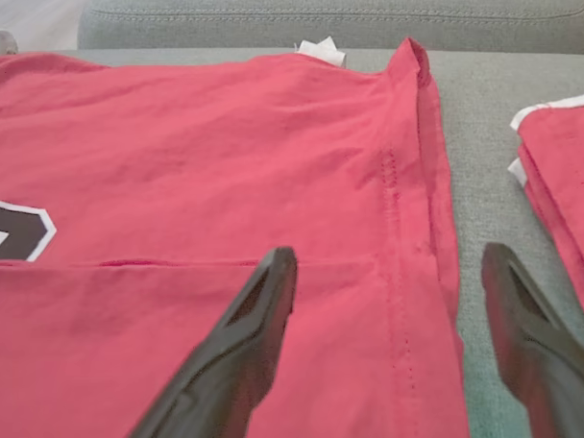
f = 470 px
What's the depth of the spot at column 477, row 17 in this frame? Roughly is fine. Tell me briefly.
=> Looks like 41 cm.
Locate any garment and estimate the distance from the camera (centimeters).
=> column 150, row 155, 22 cm
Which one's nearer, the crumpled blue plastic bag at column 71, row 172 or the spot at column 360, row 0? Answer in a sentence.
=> I can't spot any crumpled blue plastic bag.
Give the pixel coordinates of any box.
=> I can't see the box here.
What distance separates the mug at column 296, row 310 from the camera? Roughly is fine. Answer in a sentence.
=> I don't see a mug.
